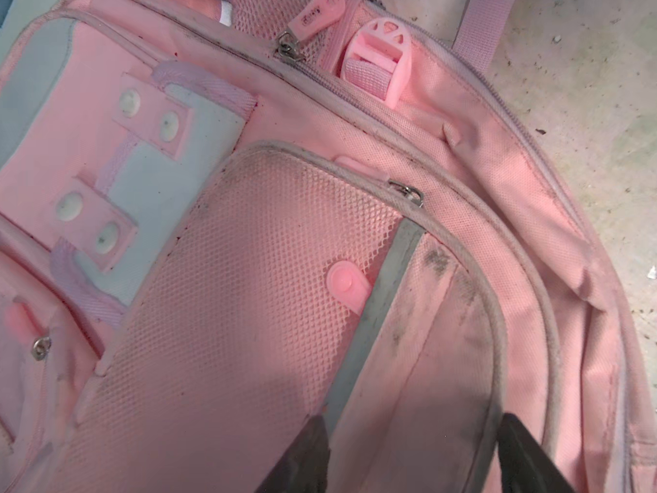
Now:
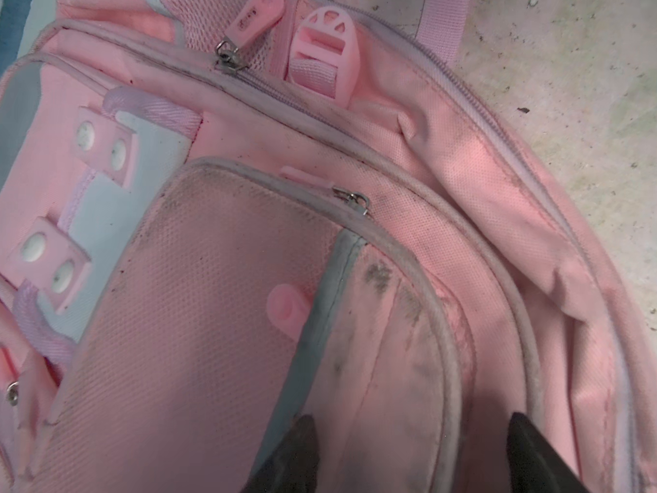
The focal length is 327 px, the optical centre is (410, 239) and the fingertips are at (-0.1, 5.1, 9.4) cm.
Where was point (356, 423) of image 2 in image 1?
[407, 386]
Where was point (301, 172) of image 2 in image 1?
[356, 162]
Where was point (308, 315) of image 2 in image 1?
[368, 290]
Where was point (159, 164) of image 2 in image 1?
[215, 140]
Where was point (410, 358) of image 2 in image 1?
[463, 332]
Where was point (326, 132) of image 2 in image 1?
[381, 129]
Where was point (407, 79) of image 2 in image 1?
[458, 93]
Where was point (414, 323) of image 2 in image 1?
[469, 302]
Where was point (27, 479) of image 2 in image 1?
[73, 426]
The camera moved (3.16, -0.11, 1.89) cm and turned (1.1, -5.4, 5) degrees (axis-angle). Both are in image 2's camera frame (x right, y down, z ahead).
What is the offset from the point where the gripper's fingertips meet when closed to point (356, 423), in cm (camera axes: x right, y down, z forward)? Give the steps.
In image 1: (407, 386)
Lens distortion: small
With the camera's turn undone = (407, 386) rotated by (-1.1, 5.4, -5) degrees = (451, 393)
Parallax in x = 451 - 356 = 95 px
Pixels from centre = 451 - 410 = 41 px
Depth = (focal length * move right - pixels from centre * move ahead) / parallax = (327 * 3.16 - 41 * 1.89) / 95 = (1033.32 - 77.49) / 95 = 955.83 / 95 = 10.1 cm
Right of the camera: about -1.6 cm
Down from the camera: about 5.3 cm
Offset = (right, down, depth) - fingertips = (-1.6, 5.3, 10.1) - (-0.1, 5.1, 9.4) = (-1.5, 0.2, 0.7) cm
Between the fingers? yes
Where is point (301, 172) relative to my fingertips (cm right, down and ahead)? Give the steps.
In image 1: (356, 162)
Lens distortion: small
With the camera's turn undone = (356, 162) rotated by (-1.1, 5.4, -5) degrees = (381, 173)
Parallax in x = 381 - 301 = 80 px
Pixels from centre = 381 - 410 = -29 px
Depth = (focal length * move right - pixels from centre * move ahead) / parallax = (327 * 3.16 - (-29) * 1.89) / 80 = (1033.32 - (-54.81)) / 80 = 1088.13 / 80 = 13.6 cm
Right of the camera: about -4.5 cm
Down from the camera: about -2.6 cm
Offset = (right, down, depth) - fingertips = (-4.5, -2.6, 13.6) - (-0.1, 5.1, 9.4) = (-4.4, -7.7, 4.2) cm
Between the fingers? no
